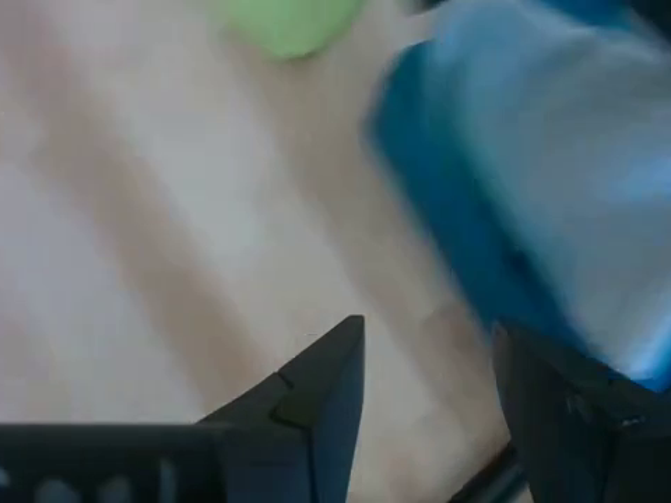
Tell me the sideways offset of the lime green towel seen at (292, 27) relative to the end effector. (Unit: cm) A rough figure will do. left by 7 centimetres
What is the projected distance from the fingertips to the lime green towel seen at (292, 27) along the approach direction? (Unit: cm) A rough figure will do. 22 centimetres
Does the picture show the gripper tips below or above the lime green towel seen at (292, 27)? below
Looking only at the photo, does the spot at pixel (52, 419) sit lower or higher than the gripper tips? lower
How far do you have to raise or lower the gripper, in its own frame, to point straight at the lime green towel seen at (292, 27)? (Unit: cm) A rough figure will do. up by 9 centimetres
